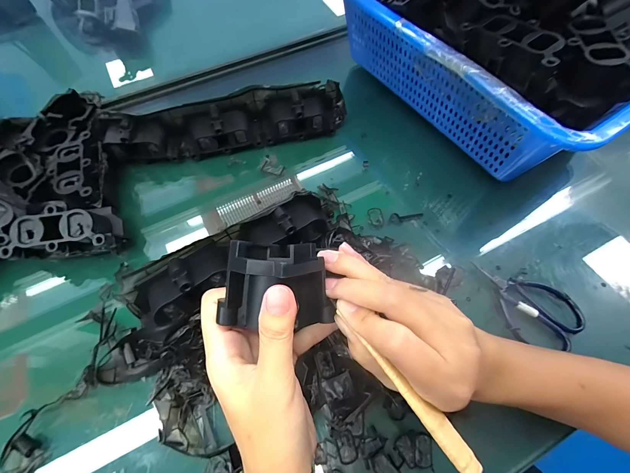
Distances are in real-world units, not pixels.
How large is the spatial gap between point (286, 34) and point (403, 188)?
522mm

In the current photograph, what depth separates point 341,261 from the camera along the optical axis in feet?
0.58

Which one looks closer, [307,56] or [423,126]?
[423,126]

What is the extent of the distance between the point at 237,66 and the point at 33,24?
429 millimetres

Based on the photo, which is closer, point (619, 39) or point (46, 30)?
point (619, 39)

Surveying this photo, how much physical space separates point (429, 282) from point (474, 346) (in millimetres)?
169

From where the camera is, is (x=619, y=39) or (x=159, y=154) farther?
(x=159, y=154)

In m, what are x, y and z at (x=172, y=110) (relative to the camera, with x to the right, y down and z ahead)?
(-0.174, -0.154, 0.359)

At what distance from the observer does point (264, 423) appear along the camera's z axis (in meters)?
0.15

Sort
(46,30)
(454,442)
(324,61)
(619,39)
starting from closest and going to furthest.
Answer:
(454,442), (619,39), (324,61), (46,30)

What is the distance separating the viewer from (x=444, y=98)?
357 mm

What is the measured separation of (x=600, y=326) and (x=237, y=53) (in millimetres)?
877

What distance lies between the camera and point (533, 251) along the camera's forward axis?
336 mm

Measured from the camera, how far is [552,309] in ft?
1.00

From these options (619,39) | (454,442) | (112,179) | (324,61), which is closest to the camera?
(454,442)

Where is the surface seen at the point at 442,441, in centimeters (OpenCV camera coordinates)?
(5.9, 9.5, 13.7)

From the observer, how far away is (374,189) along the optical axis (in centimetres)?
54.2

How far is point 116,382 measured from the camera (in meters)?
0.28

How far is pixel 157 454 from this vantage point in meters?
0.26

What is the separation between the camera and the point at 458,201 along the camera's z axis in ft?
1.42

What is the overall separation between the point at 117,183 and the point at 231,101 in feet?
0.58

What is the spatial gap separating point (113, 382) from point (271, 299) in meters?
0.23

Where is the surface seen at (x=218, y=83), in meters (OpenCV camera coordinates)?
(-0.169, -0.266, 0.512)
